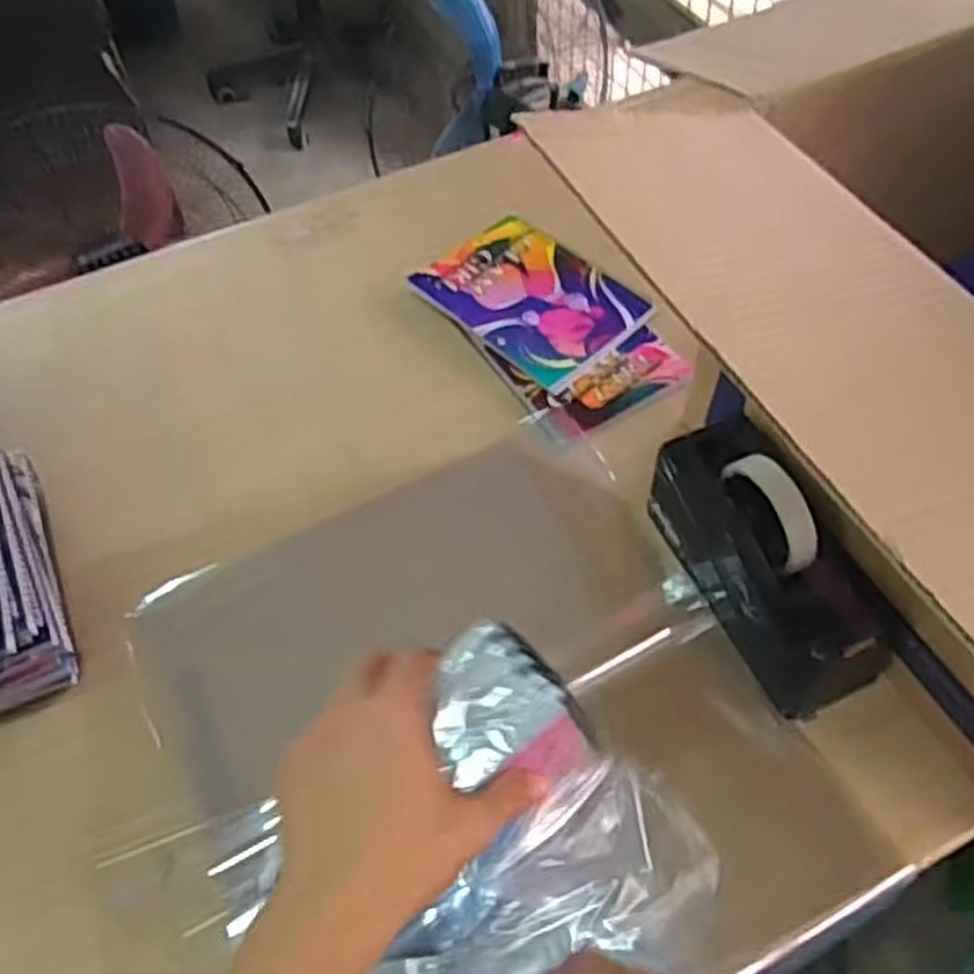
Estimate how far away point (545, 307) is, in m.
0.829
